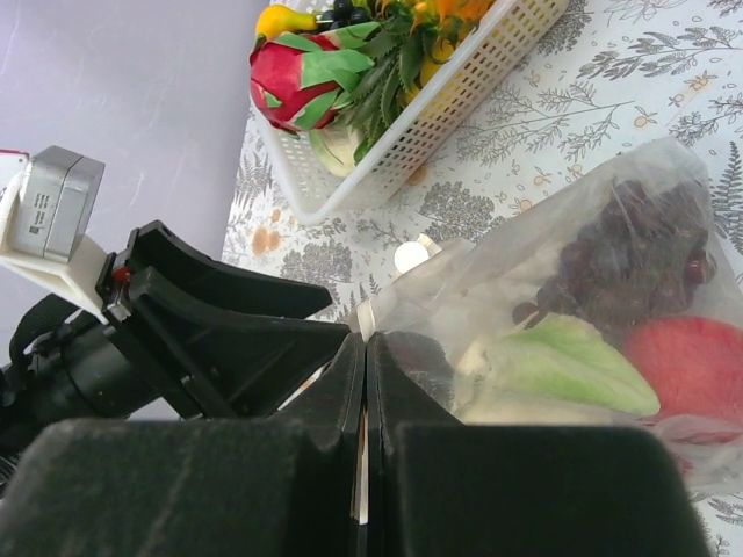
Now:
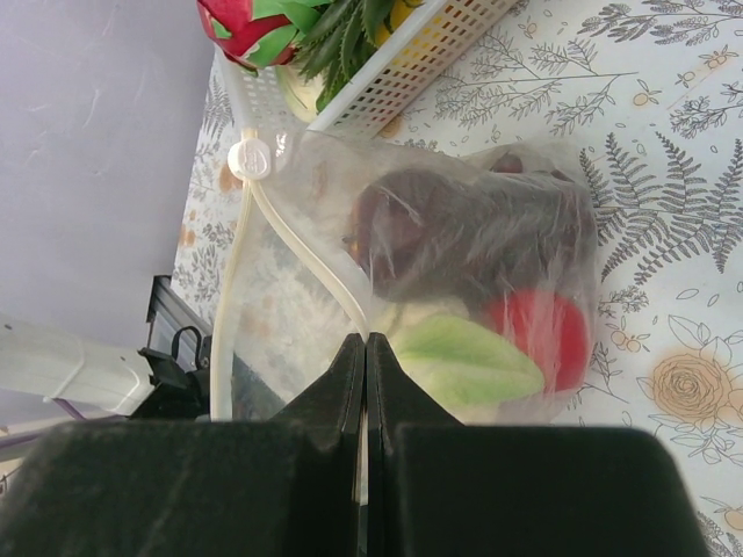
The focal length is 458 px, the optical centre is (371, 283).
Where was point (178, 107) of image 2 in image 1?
[211, 185]
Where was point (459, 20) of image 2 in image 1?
[475, 75]
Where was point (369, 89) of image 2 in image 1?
[402, 138]
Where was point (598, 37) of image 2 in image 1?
[595, 78]
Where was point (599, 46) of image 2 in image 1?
[597, 85]
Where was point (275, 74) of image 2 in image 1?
[309, 140]
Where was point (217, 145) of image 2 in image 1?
[249, 214]
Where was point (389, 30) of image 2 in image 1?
[419, 87]
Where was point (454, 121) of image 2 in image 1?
[476, 162]
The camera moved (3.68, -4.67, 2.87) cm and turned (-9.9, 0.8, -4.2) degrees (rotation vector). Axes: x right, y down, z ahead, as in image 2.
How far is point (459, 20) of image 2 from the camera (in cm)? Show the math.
Same point in image 1: (475, 75)
Lens distortion: small
Without the rotation = (475, 75) rotated by (9.9, -0.8, 4.2) degrees = (498, -19)
Disparity in x = 498 − 459 = 39 px
Pixels from centre = 498 − 371 = 127 px
Depth = (focal length × move right − pixels from centre × move ahead) ÷ disparity = (458 × 3.68 − 127 × 2.87) ÷ 39 = (1685.44 − 364.49) ÷ 39 = 1320.95 ÷ 39 = 33.9 cm
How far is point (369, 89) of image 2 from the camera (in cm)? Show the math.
Same point in image 1: (402, 138)
Lens distortion: small
Without the rotation = (402, 138) rotated by (9.9, -0.8, 4.2) degrees = (412, 48)
Disparity in x = 412 − 369 = 43 px
Pixels from centre = 412 − 371 = 41 px
Depth = (focal length × move right − pixels from centre × move ahead) ÷ disparity = (458 × 3.68 − 41 × 2.87) ÷ 43 = (1685.44 − 117.67) ÷ 43 = 1567.77 ÷ 43 = 36.5 cm
